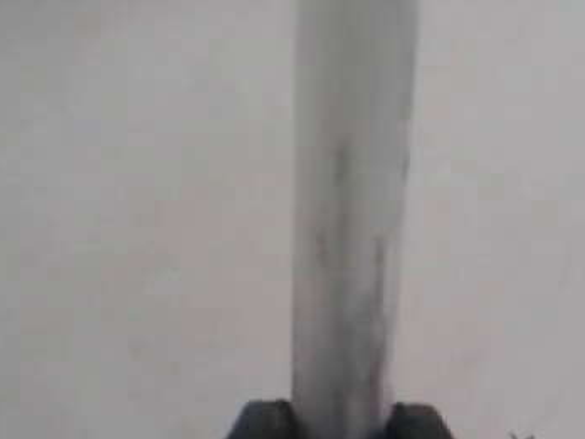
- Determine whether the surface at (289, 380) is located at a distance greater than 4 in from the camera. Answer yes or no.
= Yes.
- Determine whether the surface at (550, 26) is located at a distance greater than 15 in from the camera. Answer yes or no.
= No.
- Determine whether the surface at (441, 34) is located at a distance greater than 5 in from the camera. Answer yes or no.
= Yes.
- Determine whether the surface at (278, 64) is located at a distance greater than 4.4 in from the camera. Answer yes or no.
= Yes.
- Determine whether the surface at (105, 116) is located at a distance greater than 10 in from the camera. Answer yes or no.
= No.
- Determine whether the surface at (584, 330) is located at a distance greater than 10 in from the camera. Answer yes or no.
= No.
